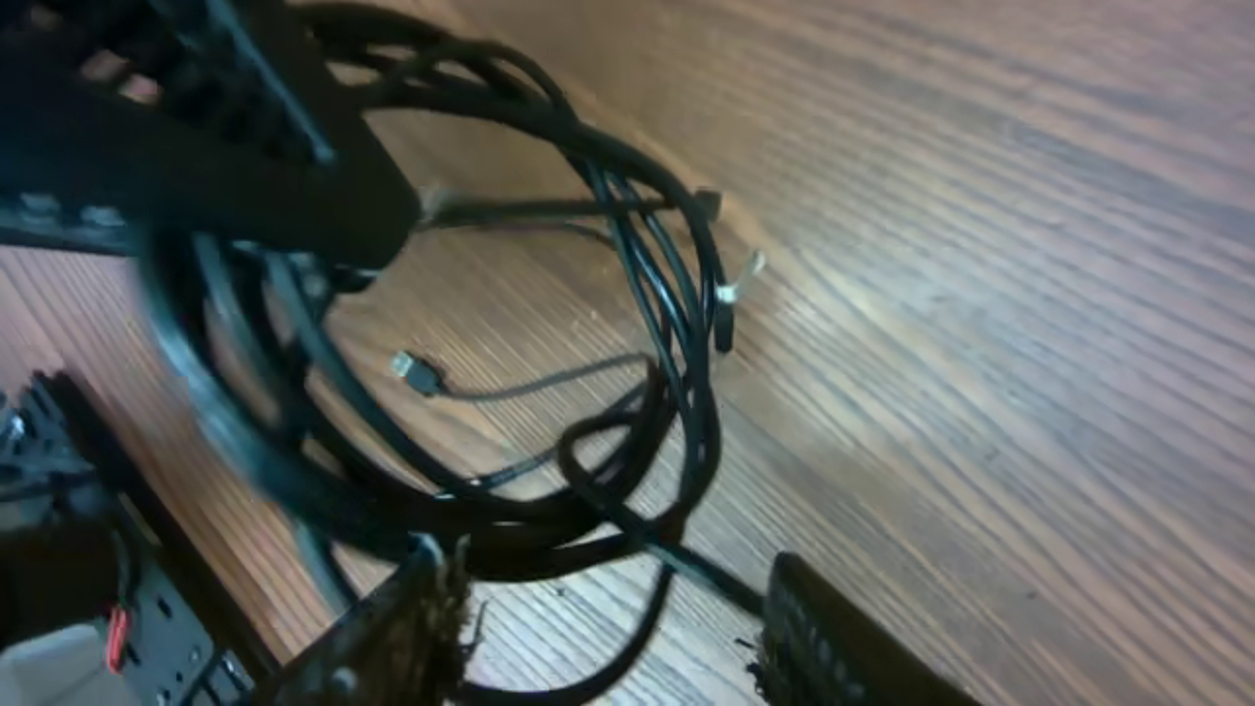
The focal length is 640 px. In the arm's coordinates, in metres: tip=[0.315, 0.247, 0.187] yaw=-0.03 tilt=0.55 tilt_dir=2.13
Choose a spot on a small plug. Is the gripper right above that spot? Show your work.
Small plug: pixel (416, 371)
Spot straight below the gripper: (767, 441)
Gap right in the image ≈ -0.188 m
Gap up in the image ≈ 0.028 m
Image right, in the arm's axes = (cos(yaw), sin(yaw)) = (cos(-0.03), sin(-0.03)) = (1.000, -0.030)
Image up, in the arm's axes = (-sin(yaw), cos(yaw)) = (0.030, 1.000)
Move = gap right * image right + gap up * image up = -0.188 * (1.000, -0.030) + 0.028 * (0.030, 1.000) = (-0.187, 0.034) m
Target = tip + move = (0.315, 0.247) + (-0.187, 0.034) = (0.128, 0.281) m
Distance to move = sqrt((-0.187)^2 + 0.034^2) = 0.190 m
Lined up (within 0.02 m)? 0.190 >= 0.02, so no
